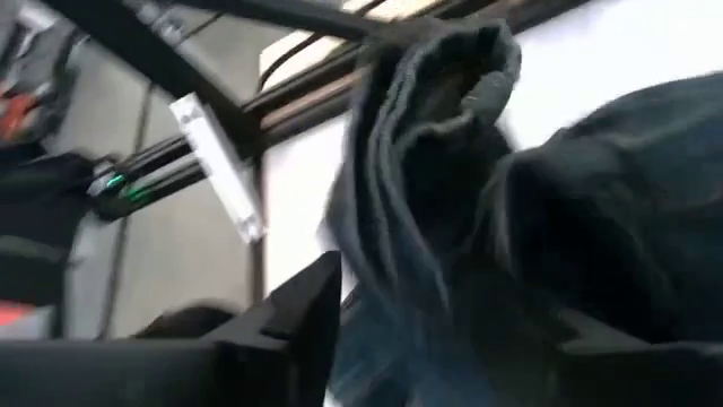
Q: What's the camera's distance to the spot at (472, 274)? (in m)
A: ~0.091 meters.
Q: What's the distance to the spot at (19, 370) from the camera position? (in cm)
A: ~3.4 centimeters.
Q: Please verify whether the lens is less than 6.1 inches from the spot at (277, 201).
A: Nope.
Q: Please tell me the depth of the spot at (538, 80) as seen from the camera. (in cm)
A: ~29.9 centimeters.
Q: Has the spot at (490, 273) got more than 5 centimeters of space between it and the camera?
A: Yep.
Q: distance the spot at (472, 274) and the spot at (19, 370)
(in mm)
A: ~83 millimeters.
